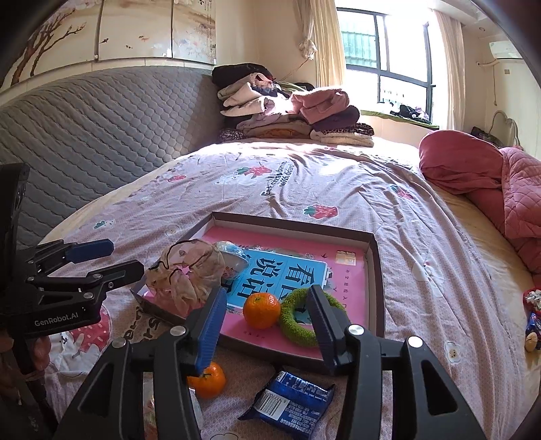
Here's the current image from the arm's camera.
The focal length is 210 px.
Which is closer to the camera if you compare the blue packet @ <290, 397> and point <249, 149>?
Out of the blue packet @ <290, 397> and point <249, 149>, closest to the camera is the blue packet @ <290, 397>.
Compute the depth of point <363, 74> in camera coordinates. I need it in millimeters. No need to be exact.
The range from the camera to point <363, 74> is 2217 millimetres.
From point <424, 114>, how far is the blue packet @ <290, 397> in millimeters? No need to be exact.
From point <424, 114> to the blue packet @ <290, 397> it is 3497 millimetres.
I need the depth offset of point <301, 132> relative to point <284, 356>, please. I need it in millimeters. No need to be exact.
In this image, point <301, 132> is behind point <284, 356> by roughly 969 millimetres.
